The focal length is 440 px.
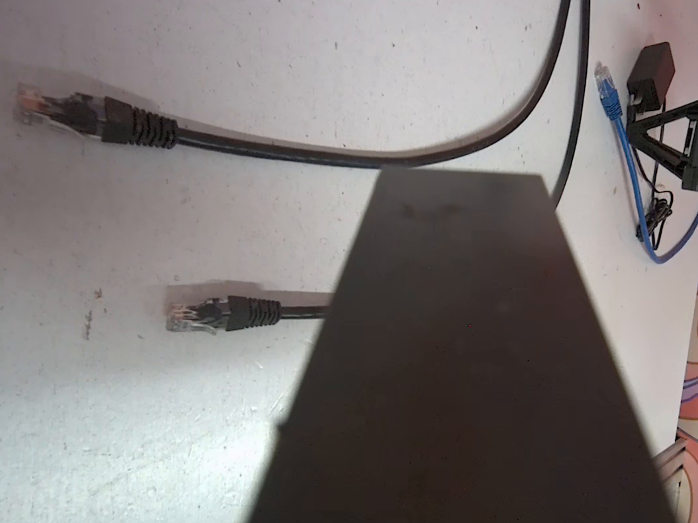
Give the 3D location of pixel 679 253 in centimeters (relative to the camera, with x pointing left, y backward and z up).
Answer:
(-44.3, -51.8, 1.4)

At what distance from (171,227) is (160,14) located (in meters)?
0.073

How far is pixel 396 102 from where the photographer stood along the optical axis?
255mm

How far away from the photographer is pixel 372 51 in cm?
24.5

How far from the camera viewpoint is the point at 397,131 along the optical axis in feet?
0.841

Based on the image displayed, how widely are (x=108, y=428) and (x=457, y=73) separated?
247 millimetres

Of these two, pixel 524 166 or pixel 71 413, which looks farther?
pixel 524 166

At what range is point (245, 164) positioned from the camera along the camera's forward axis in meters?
0.216

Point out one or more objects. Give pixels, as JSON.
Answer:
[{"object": "box", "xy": [454, 455]}]

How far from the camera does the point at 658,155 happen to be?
1.234ft

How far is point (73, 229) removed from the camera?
0.612 feet

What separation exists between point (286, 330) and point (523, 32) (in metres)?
0.251

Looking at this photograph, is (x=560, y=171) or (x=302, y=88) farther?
(x=560, y=171)

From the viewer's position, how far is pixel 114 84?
0.623 ft

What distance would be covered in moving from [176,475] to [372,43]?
0.215 m

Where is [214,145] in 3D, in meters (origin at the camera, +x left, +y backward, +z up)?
(0.050, -0.201, 0.043)

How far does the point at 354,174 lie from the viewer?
24.5 centimetres

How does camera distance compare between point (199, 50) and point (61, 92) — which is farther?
point (199, 50)
